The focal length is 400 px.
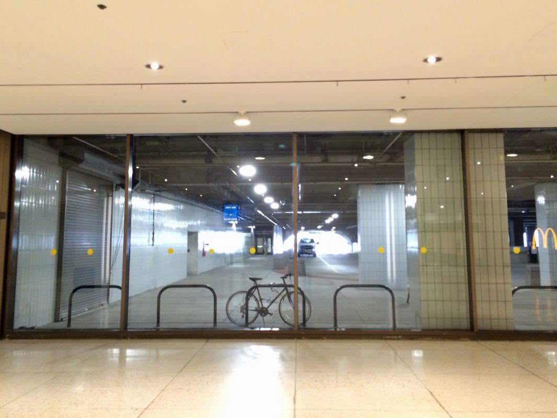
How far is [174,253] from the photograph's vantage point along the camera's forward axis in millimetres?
10231

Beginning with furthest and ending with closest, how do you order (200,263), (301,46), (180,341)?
1. (200,263)
2. (180,341)
3. (301,46)

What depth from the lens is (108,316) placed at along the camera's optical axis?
697 cm

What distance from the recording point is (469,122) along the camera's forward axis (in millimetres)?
5535

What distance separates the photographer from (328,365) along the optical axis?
4552 millimetres

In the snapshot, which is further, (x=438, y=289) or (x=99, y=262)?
(x=99, y=262)

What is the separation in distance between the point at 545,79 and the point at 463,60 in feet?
3.54

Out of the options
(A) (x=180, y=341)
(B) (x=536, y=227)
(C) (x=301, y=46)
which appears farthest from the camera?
(B) (x=536, y=227)

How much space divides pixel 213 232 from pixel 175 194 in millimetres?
1331

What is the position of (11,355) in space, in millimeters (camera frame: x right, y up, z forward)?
(-3321, -1819, 4988)

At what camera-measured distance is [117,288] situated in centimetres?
688

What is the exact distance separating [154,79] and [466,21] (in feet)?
9.42

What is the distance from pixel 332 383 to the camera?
13.1 feet

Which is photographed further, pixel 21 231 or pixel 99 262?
pixel 99 262

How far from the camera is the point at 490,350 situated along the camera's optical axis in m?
5.17

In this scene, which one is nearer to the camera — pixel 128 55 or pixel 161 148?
pixel 128 55

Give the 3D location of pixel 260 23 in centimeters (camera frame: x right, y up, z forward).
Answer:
(-14, 143, 308)

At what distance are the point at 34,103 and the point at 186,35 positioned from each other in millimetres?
2561

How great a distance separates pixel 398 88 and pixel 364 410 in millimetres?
3176

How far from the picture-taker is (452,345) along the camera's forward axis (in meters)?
5.40

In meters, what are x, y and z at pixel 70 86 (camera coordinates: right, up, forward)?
(-2.18, 1.28, 4.20)

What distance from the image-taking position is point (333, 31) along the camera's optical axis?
318 cm

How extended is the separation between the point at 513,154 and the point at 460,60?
3318 mm
